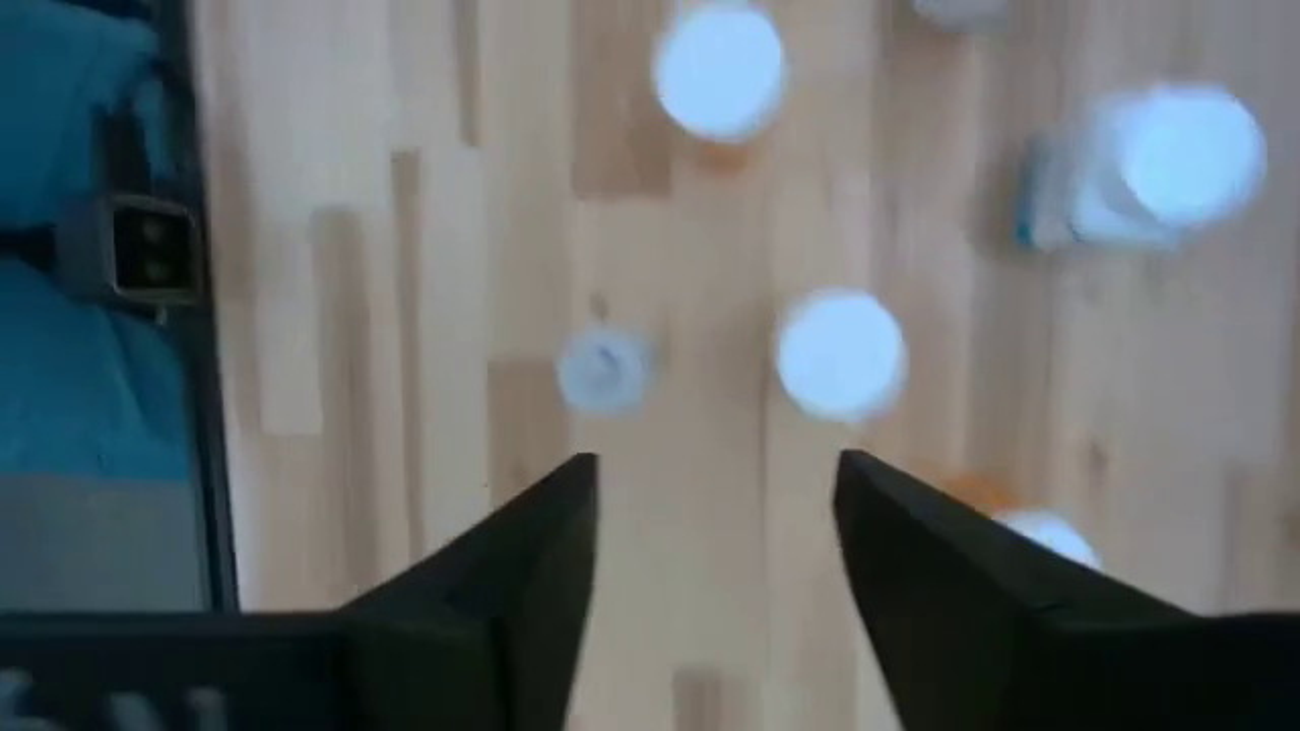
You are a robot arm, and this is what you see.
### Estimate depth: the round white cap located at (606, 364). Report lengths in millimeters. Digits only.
310

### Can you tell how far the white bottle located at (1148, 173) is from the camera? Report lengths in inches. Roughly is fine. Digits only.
8

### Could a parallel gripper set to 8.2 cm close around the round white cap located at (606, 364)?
yep

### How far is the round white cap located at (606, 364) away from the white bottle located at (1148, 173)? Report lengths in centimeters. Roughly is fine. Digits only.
21

